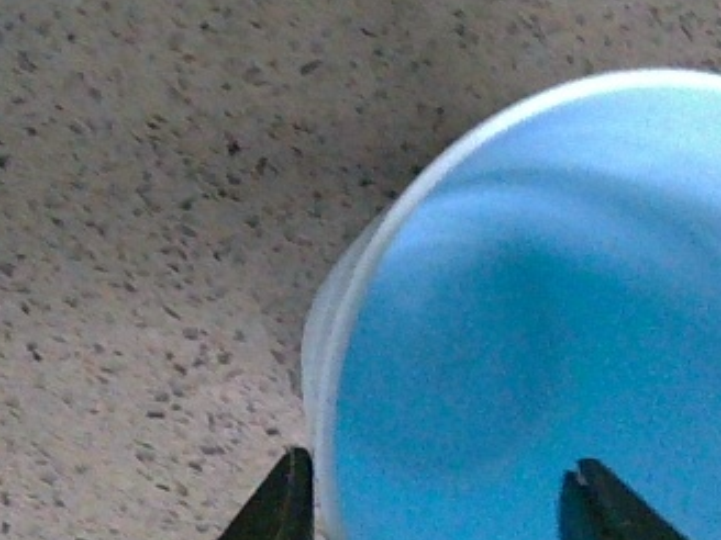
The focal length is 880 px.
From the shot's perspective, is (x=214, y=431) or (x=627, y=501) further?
(x=214, y=431)

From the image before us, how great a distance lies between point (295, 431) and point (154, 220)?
0.156ft

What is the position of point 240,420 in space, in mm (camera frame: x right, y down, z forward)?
(-22, 28, 164)

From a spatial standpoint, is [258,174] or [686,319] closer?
[686,319]

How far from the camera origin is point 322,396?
0.085 meters

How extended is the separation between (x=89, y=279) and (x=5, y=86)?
0.124 ft

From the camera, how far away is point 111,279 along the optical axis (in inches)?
6.31

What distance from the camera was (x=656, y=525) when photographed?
0.277 feet

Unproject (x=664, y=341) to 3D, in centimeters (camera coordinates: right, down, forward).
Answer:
(4.9, 1.2, 14.1)

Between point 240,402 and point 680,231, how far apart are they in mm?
84

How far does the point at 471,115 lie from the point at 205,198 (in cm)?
5.5

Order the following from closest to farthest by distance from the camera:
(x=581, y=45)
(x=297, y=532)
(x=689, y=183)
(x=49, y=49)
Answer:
(x=297, y=532)
(x=689, y=183)
(x=49, y=49)
(x=581, y=45)

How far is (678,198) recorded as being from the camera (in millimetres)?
121

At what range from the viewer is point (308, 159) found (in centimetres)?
16.9

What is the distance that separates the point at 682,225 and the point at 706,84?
38mm

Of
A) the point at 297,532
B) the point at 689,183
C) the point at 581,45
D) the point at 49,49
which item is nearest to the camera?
the point at 297,532

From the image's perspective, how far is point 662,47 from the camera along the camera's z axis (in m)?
0.186

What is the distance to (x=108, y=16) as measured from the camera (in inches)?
6.39

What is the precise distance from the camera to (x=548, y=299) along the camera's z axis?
0.168 m

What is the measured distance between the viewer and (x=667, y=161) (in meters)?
0.113

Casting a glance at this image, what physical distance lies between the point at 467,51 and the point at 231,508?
100 millimetres

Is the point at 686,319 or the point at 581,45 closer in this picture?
the point at 686,319

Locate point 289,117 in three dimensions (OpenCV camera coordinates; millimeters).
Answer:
(-14, -29, 168)
